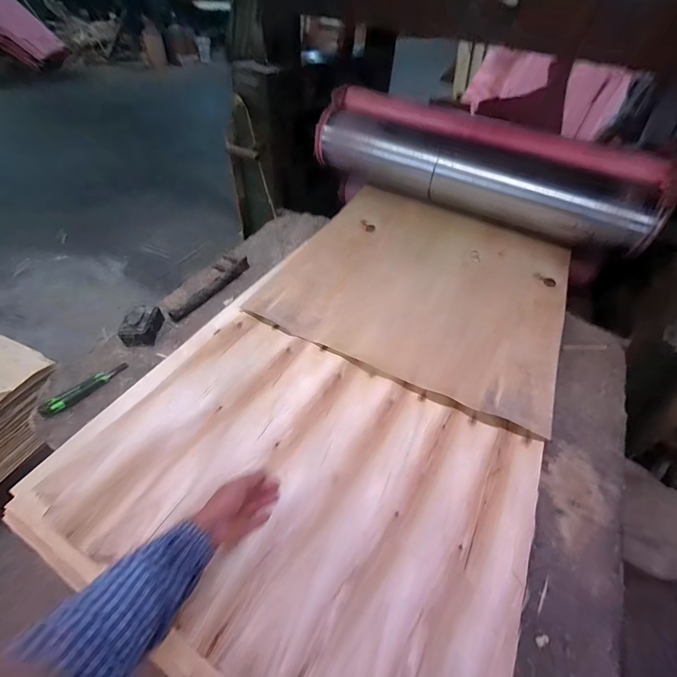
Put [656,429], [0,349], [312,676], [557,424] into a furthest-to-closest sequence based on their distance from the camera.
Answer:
[0,349], [656,429], [557,424], [312,676]

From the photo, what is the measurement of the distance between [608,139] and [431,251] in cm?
153.9

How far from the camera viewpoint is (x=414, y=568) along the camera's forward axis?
1.819 ft

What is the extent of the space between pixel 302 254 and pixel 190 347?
1.478ft

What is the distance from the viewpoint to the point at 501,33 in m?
0.840

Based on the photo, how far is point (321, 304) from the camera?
95.1 cm

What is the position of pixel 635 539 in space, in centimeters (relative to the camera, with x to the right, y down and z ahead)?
(89.3, 60.4, 101.6)

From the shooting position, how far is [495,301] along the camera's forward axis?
976 mm

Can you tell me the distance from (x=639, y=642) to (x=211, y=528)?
1.528 m

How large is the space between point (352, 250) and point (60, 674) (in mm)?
1073

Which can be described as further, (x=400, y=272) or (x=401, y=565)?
(x=400, y=272)

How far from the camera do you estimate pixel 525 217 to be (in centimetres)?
111.5

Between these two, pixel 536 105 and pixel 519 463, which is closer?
pixel 519 463

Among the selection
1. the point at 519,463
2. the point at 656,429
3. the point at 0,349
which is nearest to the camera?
the point at 519,463

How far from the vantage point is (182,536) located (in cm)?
46.7

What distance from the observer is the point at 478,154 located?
1095mm

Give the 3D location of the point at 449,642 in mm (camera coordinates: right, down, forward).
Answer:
(158, 433, 480)

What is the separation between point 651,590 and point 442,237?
4.547 ft

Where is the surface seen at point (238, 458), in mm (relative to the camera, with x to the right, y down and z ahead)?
(-199, 240, 674)

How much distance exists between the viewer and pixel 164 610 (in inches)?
15.96

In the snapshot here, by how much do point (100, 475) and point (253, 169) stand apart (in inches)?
45.17

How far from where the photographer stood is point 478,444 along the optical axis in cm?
71.7

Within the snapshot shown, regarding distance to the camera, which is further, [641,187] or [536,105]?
[536,105]
